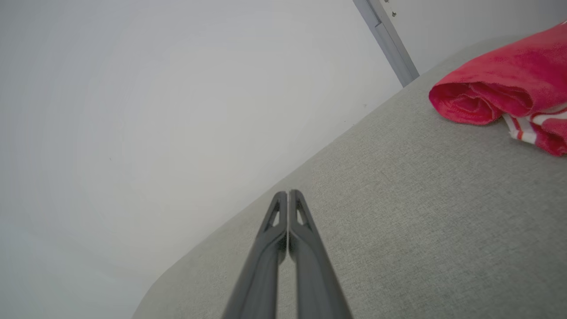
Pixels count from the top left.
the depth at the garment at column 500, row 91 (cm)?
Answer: 19.9 centimetres
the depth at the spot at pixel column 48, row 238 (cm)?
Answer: 62.4 centimetres
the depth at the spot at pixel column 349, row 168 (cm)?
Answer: 32.7 centimetres
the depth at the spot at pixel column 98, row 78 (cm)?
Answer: 49.3 centimetres
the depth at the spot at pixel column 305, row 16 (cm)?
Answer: 50.5 centimetres
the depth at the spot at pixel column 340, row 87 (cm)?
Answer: 57.2 centimetres
